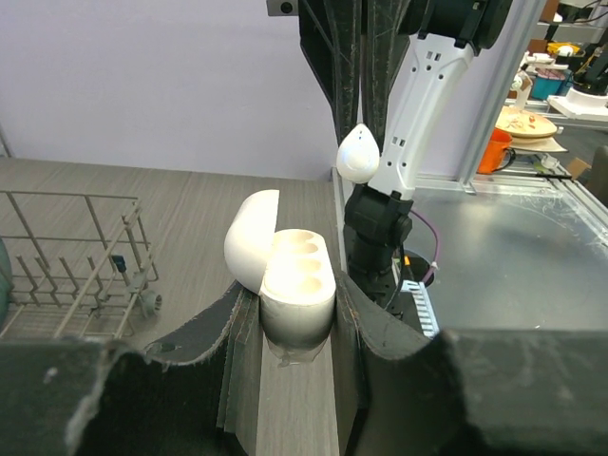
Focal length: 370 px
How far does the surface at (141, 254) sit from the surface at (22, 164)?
39.6 cm

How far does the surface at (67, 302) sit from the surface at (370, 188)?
42.5 cm

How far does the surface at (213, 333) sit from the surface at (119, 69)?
77.2 cm

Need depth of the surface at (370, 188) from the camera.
49.4 cm

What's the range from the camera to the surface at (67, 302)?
48.4 cm

